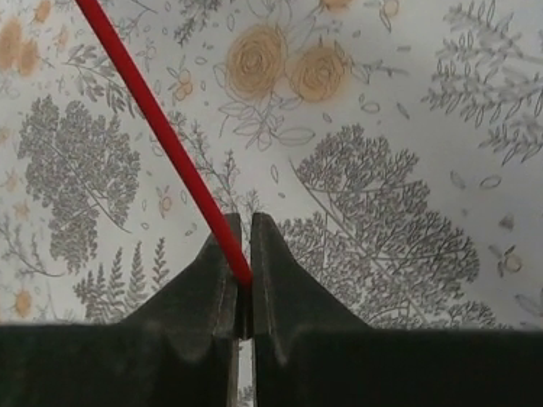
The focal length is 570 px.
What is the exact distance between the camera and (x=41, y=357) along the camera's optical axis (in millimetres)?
33

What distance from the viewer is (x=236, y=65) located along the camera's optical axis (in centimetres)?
29.3

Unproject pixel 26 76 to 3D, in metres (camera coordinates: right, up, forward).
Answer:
(-0.192, 0.099, 0.432)

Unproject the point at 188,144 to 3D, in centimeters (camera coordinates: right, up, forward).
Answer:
(-4.5, 3.3, 31.0)

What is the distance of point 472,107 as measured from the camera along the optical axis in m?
0.215

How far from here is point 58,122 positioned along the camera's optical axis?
0.395 meters

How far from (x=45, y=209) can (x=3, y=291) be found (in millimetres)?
78

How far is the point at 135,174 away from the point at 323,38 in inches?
5.63

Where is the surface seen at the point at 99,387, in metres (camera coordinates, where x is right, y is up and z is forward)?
(-0.010, -0.010, 0.032)

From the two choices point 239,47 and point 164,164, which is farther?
point 164,164

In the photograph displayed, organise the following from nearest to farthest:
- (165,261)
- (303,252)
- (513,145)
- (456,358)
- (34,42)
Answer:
(456,358) → (513,145) → (303,252) → (165,261) → (34,42)

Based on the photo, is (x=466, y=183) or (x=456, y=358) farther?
(x=466, y=183)

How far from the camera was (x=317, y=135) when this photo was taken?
0.258 meters

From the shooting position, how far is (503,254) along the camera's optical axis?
0.206m

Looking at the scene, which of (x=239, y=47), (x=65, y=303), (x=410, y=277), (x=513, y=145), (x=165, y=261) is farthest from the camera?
(x=65, y=303)

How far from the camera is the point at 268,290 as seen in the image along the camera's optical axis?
0.309 feet

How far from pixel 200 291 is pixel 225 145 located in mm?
206

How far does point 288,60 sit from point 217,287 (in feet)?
0.641

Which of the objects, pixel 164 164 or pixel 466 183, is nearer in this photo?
pixel 466 183

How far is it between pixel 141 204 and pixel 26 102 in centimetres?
16.8

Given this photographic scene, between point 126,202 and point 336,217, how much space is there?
14.6 cm

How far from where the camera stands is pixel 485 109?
0.697 feet

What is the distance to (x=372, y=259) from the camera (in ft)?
0.779
